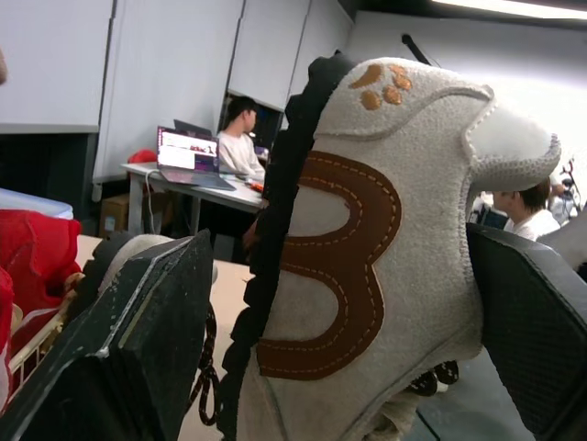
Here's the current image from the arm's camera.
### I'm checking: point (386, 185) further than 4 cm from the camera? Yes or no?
yes

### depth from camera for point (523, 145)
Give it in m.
0.089

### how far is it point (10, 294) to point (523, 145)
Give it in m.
0.172

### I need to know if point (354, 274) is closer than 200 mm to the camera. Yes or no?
yes

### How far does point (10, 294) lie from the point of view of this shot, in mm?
130

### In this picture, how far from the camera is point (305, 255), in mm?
94

